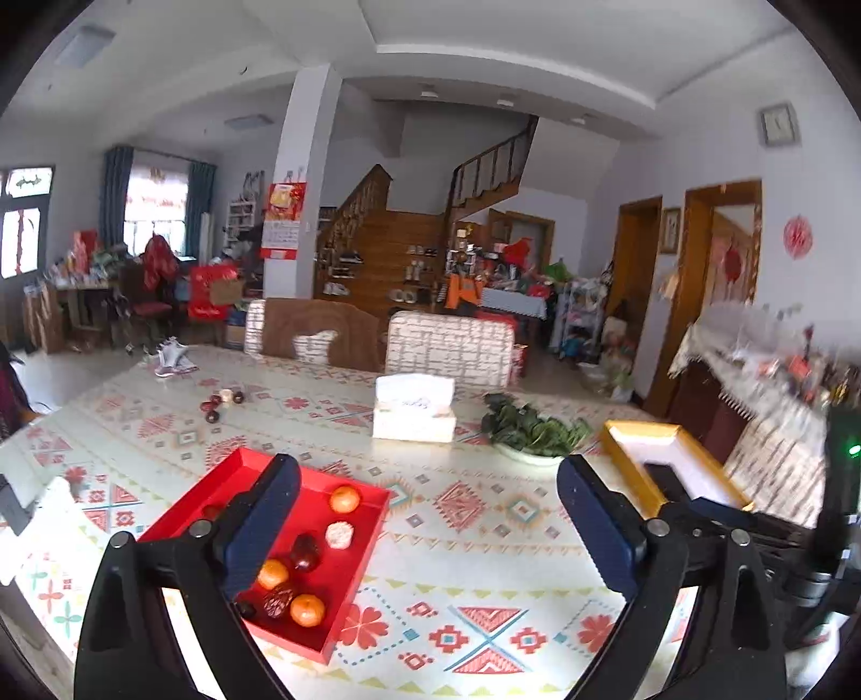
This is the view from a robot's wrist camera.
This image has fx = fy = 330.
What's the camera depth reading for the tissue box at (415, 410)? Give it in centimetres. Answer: 56.3 centimetres
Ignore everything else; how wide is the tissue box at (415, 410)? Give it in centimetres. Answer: 13.9 centimetres
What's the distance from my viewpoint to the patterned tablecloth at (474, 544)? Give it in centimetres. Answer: 36.0 centimetres
